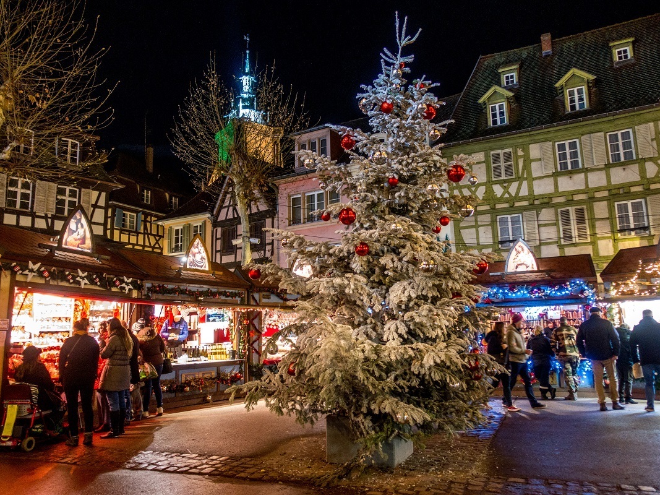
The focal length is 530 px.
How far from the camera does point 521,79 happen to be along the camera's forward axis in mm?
24604

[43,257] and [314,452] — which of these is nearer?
[314,452]

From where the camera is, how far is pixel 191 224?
3319 centimetres

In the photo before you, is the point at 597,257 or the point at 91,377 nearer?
the point at 91,377

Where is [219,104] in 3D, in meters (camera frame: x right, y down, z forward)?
(-4.49, -5.81, 21.53)

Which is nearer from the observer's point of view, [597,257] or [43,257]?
[43,257]

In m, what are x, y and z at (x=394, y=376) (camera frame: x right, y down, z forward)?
(0.75, 1.50, 6.17)

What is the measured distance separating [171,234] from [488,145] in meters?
21.0

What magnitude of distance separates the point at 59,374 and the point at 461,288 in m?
6.38

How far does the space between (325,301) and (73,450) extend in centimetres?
433

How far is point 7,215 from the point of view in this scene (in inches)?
969

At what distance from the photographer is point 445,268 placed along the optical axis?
660cm

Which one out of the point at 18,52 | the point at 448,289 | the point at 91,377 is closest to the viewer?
the point at 448,289

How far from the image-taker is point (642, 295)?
1362 centimetres

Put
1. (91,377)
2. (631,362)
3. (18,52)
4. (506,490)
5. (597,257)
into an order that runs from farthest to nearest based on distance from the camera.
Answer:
(597,257), (18,52), (631,362), (91,377), (506,490)

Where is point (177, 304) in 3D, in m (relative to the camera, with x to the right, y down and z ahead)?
(-3.60, 1.33, 12.46)

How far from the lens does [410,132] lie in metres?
7.29

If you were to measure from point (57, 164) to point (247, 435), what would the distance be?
74.4 feet

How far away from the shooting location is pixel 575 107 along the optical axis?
2203cm

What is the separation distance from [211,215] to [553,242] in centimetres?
1904

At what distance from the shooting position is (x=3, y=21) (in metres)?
12.8

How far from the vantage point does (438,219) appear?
7.37 meters

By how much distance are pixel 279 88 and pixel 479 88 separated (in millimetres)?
10026
